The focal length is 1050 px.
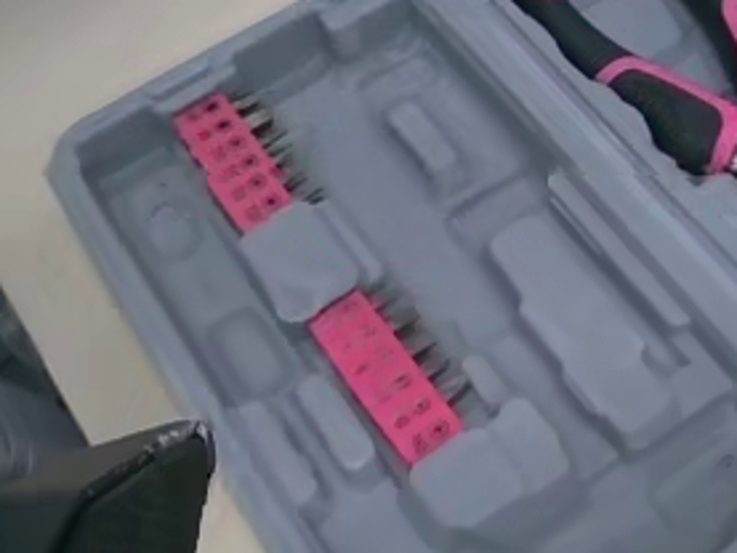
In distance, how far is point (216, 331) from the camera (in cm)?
27.0

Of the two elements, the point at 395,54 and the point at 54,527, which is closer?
the point at 54,527

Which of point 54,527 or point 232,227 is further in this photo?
point 232,227

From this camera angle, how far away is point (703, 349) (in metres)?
0.242

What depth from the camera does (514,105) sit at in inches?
11.08

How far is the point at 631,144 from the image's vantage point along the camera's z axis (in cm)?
27.1

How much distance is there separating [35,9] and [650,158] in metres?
0.205

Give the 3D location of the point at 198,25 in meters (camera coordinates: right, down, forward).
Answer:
(-0.052, -0.078, 0.337)

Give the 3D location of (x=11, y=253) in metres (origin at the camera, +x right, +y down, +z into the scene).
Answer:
(-0.099, -0.006, 0.303)

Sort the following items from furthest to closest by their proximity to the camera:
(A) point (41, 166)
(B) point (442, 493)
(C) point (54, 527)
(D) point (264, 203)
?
1. (A) point (41, 166)
2. (D) point (264, 203)
3. (B) point (442, 493)
4. (C) point (54, 527)

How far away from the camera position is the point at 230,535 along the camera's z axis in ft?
0.825

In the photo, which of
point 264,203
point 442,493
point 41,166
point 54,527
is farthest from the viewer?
point 41,166

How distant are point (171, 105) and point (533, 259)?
4.37 inches

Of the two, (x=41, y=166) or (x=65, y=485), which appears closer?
(x=65, y=485)

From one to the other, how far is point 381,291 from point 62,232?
99mm

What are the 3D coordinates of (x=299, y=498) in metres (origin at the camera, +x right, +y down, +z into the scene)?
(-0.016, 0.051, 0.239)

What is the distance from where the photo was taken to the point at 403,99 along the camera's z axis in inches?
11.67

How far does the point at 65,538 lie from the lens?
0.072m

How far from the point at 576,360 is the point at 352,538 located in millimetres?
67

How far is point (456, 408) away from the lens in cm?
24.8

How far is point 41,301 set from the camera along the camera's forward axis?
29.3 centimetres
